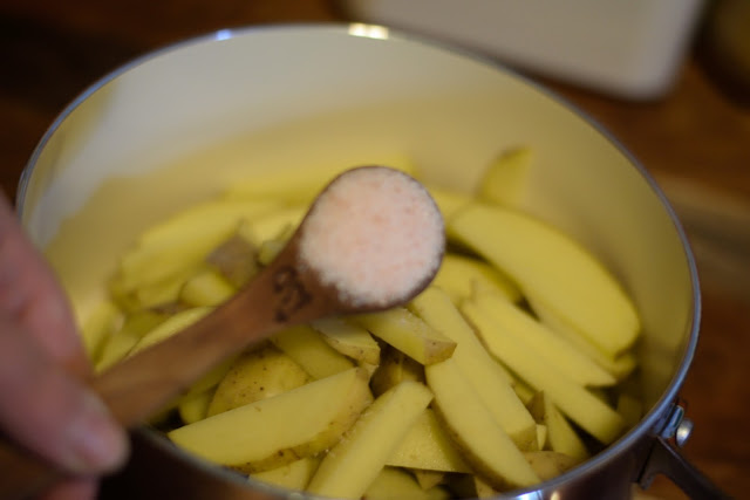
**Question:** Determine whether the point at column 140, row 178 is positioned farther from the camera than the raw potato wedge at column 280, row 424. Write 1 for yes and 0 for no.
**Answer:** 1

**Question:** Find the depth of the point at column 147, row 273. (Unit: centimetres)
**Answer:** Maybe 52 cm.

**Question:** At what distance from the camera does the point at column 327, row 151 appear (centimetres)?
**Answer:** The depth is 57 cm.

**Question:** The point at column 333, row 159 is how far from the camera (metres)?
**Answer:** Approximately 0.57 m.

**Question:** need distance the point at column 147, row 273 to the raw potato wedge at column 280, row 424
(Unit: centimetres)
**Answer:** The distance is about 14 cm.

